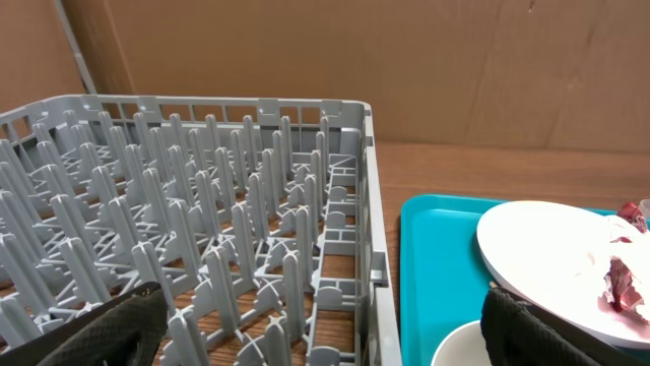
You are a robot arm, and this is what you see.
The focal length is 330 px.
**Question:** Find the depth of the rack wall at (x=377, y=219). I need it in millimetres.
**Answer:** 231 millimetres.

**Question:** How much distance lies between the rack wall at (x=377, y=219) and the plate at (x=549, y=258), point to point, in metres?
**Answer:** 0.228 metres.

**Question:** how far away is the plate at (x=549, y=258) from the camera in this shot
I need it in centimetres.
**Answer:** 33.7 centimetres.

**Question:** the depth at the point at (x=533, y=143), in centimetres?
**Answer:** 58.2 centimetres.

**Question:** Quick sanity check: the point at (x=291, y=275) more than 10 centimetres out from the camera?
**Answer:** Yes.

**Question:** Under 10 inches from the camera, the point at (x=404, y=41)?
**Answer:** No.

